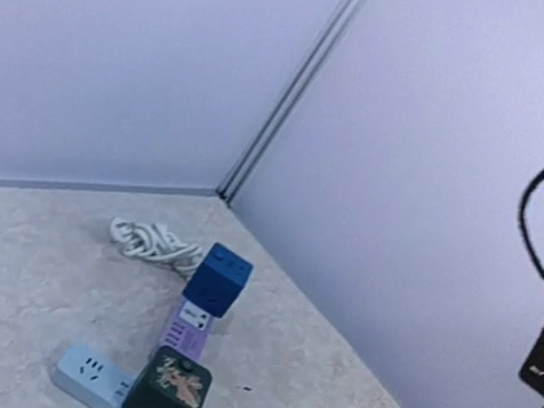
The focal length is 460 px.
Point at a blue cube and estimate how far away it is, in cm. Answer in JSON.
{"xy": [218, 281], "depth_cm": 54.4}
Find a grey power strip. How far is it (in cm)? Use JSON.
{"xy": [86, 374], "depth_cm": 40.0}
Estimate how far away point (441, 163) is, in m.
0.705
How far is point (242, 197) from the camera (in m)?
0.992
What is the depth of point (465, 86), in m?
0.666
